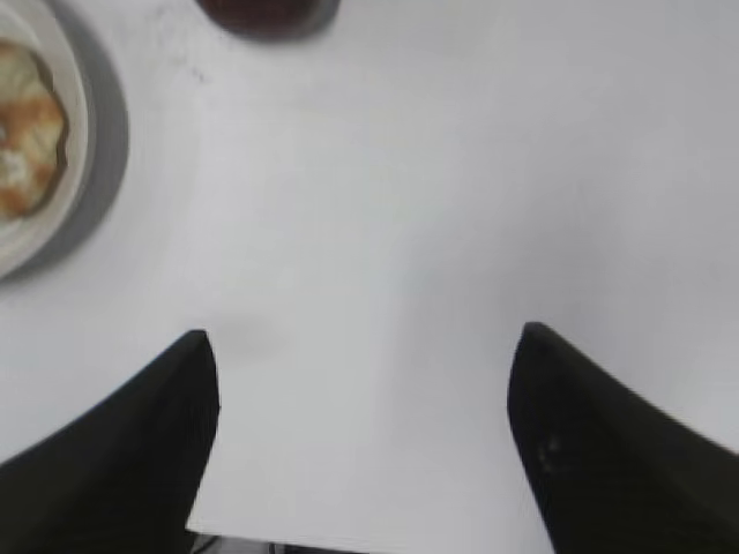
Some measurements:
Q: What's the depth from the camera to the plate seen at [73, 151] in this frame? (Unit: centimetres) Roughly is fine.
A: 32 centimetres
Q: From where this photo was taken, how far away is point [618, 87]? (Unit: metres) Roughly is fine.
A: 0.33 metres
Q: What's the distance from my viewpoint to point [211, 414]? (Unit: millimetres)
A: 116 millimetres
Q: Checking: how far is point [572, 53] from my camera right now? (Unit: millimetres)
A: 326 millimetres
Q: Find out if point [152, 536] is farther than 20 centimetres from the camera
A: nope
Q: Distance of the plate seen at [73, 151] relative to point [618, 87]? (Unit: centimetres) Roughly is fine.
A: 31 centimetres
